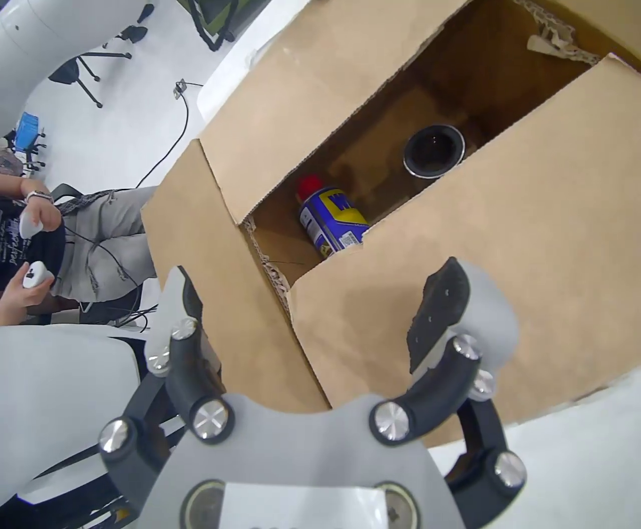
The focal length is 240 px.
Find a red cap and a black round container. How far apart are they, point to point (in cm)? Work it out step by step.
Red cap: at (310, 186), depth ≈ 28.9 cm
Black round container: at (432, 149), depth ≈ 21.7 cm
Difference in the image plane ≈ 11.7 cm
Depth difference = 28.9 − 21.7 = 7.2 cm
Straight-line distance = √(difference in the image plane² + depth difference²) = √(11.7² + 7.2²) = 13.7 cm
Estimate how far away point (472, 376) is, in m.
0.06
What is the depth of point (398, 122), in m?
0.29
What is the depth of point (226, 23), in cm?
120.2
